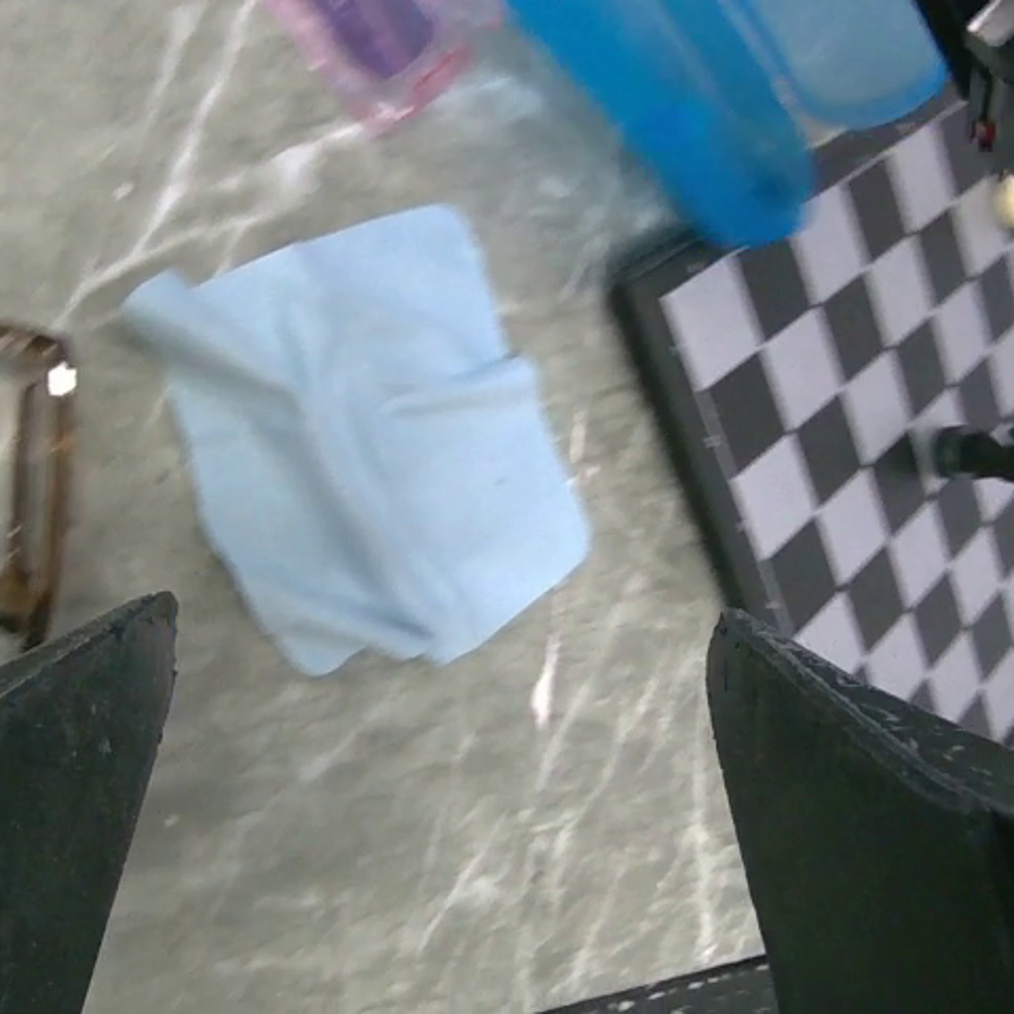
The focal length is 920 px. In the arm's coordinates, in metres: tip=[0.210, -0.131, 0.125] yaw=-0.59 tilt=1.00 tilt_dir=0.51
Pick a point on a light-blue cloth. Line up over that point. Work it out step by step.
Light-blue cloth: at (366, 455)
Going straight down, the gripper lands at: (203, 561)
Gap right in the image ≈ 0.047 m
Gap up in the image ≈ 0.029 m
Image right, in the arm's axes = (cos(yaw), sin(yaw)) = (cos(-0.59), sin(-0.59)) = (0.831, -0.556)
Image up, in the arm's axes = (-sin(yaw), cos(yaw)) = (0.556, 0.831)
Move = gap right * image right + gap up * image up = 0.047 * (0.831, -0.556) + 0.029 * (0.556, 0.831) = (0.055, -0.002) m
Goal = tip + move = (0.210, -0.131) + (0.055, -0.002) = (0.265, -0.133) m
Length of the move = sqrt(0.055^2 + (-0.002)^2) = 0.055 m
Already lined up (within 0.02 m)? 0.055 >= 0.02, so no
